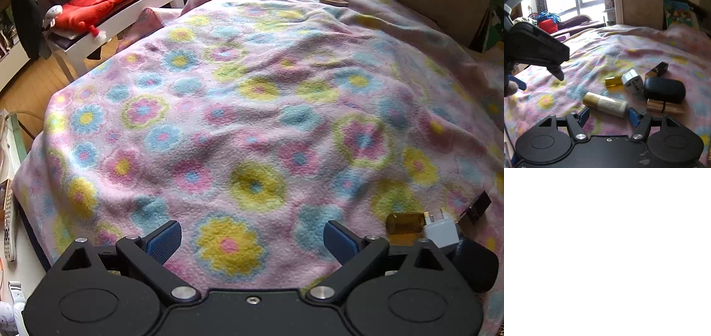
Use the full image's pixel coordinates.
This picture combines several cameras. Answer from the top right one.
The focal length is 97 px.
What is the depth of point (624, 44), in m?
0.357
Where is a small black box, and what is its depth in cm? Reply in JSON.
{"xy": [661, 68], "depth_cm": 20.5}
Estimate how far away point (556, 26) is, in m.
1.433
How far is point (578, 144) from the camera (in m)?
0.049
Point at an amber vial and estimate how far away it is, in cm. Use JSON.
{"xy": [614, 82], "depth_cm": 21.1}
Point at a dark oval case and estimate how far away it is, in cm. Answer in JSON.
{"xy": [664, 89], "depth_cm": 15.0}
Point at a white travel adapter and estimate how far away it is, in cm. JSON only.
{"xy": [632, 81], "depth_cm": 17.2}
